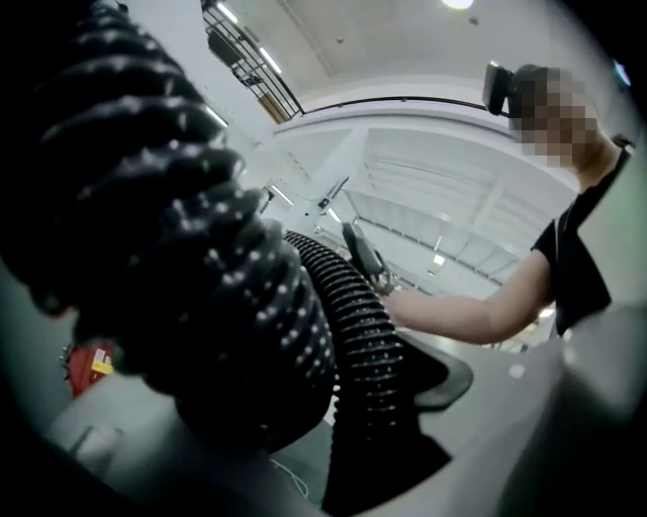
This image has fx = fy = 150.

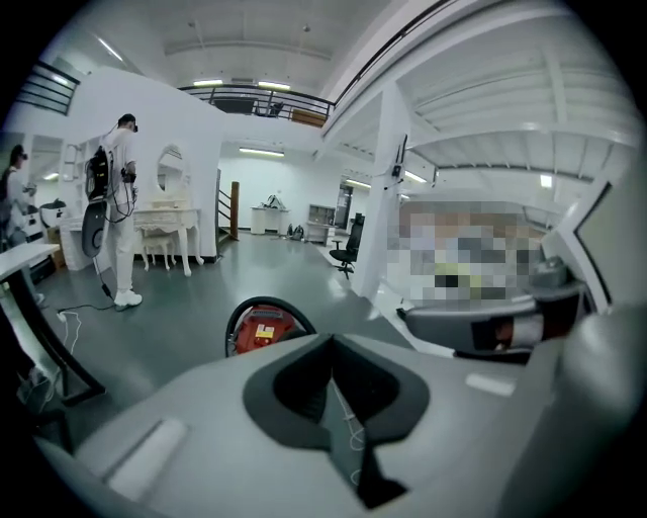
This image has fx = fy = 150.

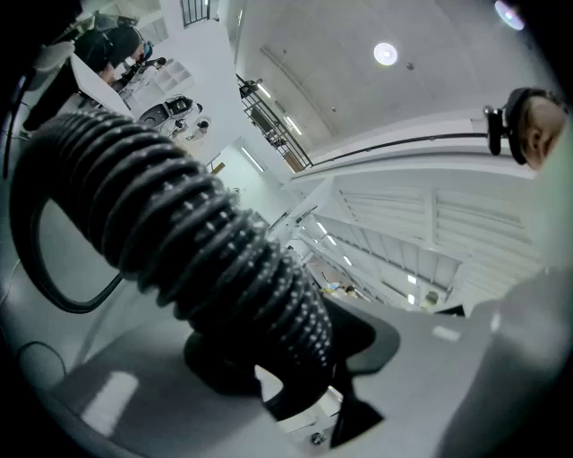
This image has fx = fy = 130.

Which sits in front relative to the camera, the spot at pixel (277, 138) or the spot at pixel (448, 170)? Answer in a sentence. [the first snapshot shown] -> Between the spot at pixel (277, 138) and the spot at pixel (448, 170), the lens is nearest to the spot at pixel (448, 170).
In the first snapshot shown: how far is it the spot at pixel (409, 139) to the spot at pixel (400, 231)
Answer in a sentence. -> The spot at pixel (400, 231) lies at a distance from the spot at pixel (409, 139) of about 1.03 m.
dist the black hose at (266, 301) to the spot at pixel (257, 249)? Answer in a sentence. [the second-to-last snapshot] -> The direct distance between the black hose at (266, 301) and the spot at pixel (257, 249) works out to 2.49 m.
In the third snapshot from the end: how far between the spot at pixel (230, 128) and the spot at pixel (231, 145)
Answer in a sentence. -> In the real scene, the spot at pixel (230, 128) and the spot at pixel (231, 145) are separated by 0.47 m, point to point.
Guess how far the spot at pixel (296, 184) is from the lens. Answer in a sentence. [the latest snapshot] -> The photo places the spot at pixel (296, 184) at a depth of 4.07 m.
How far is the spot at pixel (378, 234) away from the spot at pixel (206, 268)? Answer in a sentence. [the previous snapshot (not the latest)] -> Between the spot at pixel (378, 234) and the spot at pixel (206, 268), the distance is 2.15 m.
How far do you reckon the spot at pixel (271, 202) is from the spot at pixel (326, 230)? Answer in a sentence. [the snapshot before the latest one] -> From the spot at pixel (271, 202) to the spot at pixel (326, 230) it is 1.97 m.
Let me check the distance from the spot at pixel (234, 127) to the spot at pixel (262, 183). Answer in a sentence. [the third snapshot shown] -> The distance from the spot at pixel (234, 127) to the spot at pixel (262, 183) is 3.17 m.
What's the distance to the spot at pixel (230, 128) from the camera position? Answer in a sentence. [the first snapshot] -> The spot at pixel (230, 128) sits 2.87 m from the camera.
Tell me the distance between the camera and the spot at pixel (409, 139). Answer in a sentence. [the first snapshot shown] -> The spot at pixel (409, 139) lies at roughly 1.28 m from the camera.
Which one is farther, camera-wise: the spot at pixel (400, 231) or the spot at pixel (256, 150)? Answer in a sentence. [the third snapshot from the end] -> From the camera's viewpoint, the farther of the spot at pixel (400, 231) and the spot at pixel (256, 150) is the spot at pixel (256, 150).
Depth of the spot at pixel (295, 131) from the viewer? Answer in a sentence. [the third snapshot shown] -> The z-distance from the camera to the spot at pixel (295, 131) is 6.67 m.
